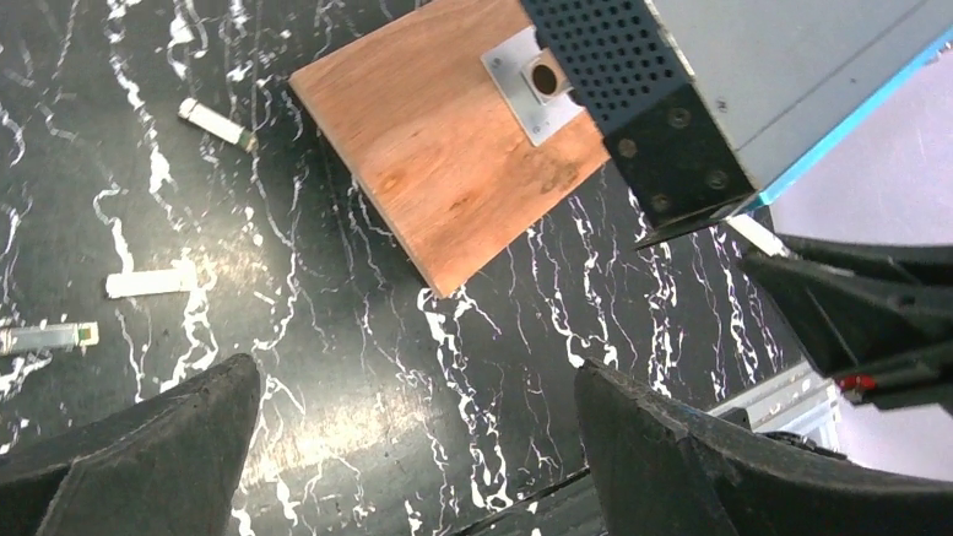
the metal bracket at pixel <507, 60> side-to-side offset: 82 mm right.
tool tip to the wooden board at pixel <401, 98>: 363 mm.
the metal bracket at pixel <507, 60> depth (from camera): 506 mm.
